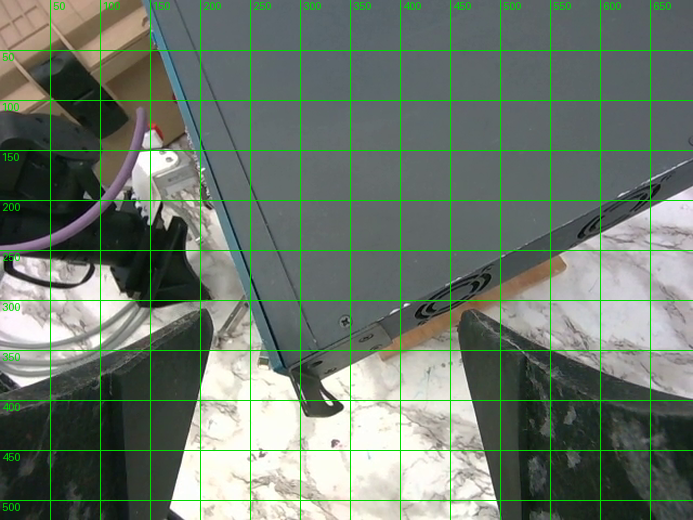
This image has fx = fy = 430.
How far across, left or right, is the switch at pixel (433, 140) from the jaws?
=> Roughly 4.4 cm right for the switch at pixel (433, 140).
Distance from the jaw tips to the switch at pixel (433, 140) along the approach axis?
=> 8.3 cm ahead.
